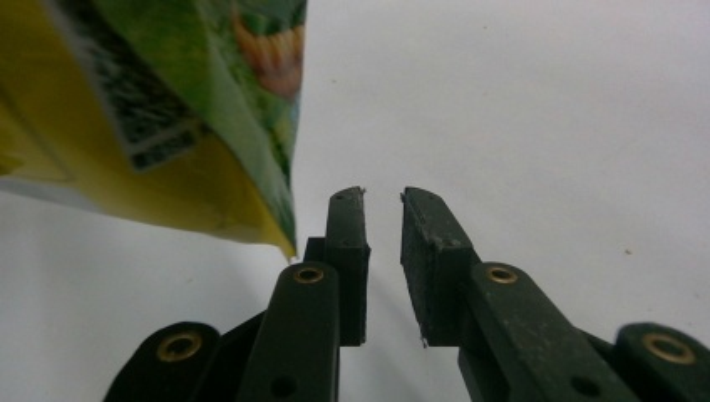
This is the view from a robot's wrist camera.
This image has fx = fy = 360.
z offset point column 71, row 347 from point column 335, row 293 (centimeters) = 7.5
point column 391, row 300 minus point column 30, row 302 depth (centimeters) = -3.0
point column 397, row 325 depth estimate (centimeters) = 12.3
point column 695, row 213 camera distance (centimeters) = 13.0
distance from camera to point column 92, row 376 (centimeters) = 13.1
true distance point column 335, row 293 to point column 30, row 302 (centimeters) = 17.0
